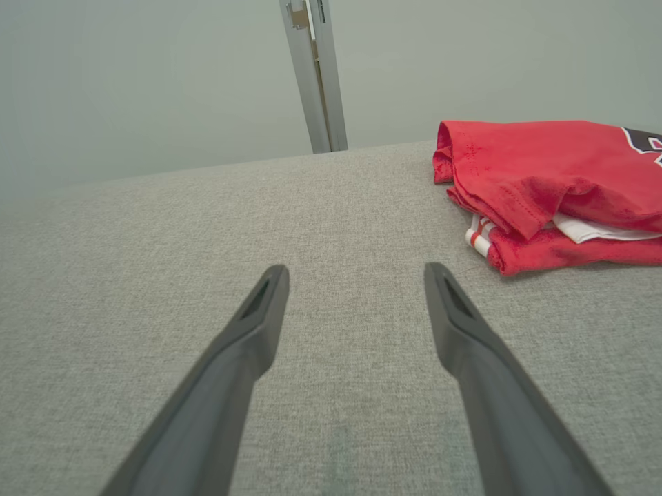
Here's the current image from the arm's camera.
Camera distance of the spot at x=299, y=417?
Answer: 0.159 meters
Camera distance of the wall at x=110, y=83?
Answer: 0.651 meters
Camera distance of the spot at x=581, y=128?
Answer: 0.273 meters
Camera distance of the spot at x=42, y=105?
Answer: 0.680 meters
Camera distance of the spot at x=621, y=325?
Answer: 0.166 meters
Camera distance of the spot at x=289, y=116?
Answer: 0.676 meters
